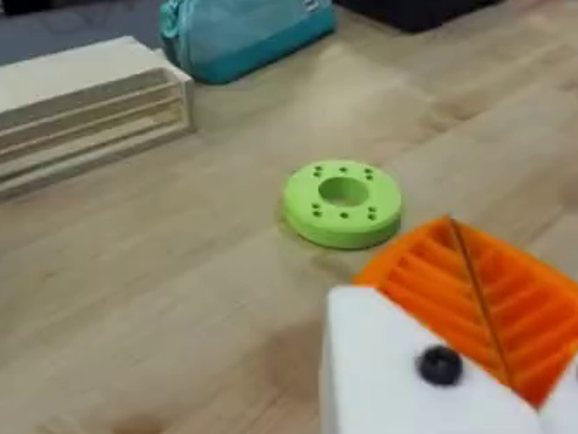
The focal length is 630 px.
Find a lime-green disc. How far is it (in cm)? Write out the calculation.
Location: (341, 197)
Opposite edges: (284, 204), (401, 204)
Span in pixels = 401 - 284 = 117 px
Physical span: about 8.4 cm
Depth = focal length * physical span / span in pixels = 630 * 8.4 / 117 = 45.2 cm
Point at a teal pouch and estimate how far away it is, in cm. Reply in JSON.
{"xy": [248, 11], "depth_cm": 63.9}
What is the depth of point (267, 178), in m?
0.506
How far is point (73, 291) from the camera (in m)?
0.397
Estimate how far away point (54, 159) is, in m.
0.492
